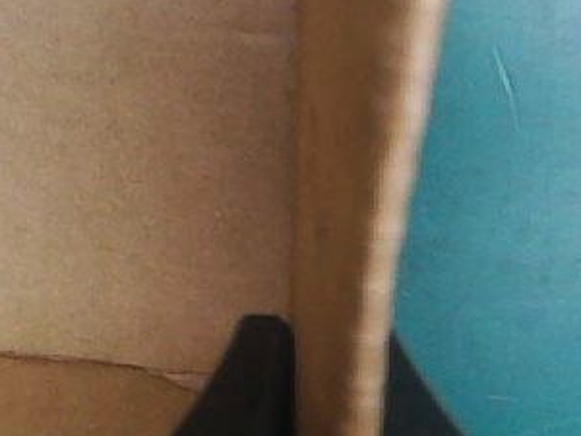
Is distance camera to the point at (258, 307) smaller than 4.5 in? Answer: no
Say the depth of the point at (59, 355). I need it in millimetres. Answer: It's about 192 mm away.
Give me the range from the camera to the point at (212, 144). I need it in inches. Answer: Estimated at 6.8 in.
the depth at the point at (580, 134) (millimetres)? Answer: About 170 mm.
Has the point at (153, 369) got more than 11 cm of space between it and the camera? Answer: yes
